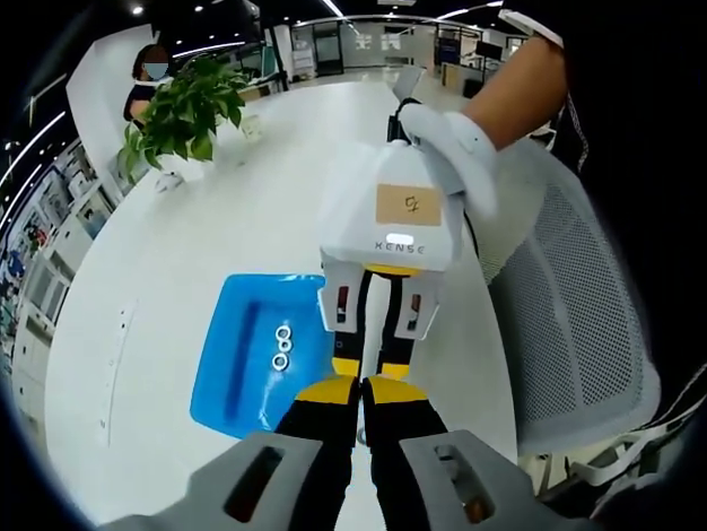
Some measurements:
Camera distance of pixel (295, 75)?
Answer: about 428.2 cm
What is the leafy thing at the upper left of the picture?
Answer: A green plant
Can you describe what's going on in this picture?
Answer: A white gripper device marked XENSE is being held by a gloved hand over a white table, with another gripper's fingers reaching in from the bottom of the view. On the table is a shallow tray holding a few small rings, and a leafy plant stands further back. Behind it all is a bright office with a person near the plant.
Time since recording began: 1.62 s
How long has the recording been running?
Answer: 1.62 s
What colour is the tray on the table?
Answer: Blue
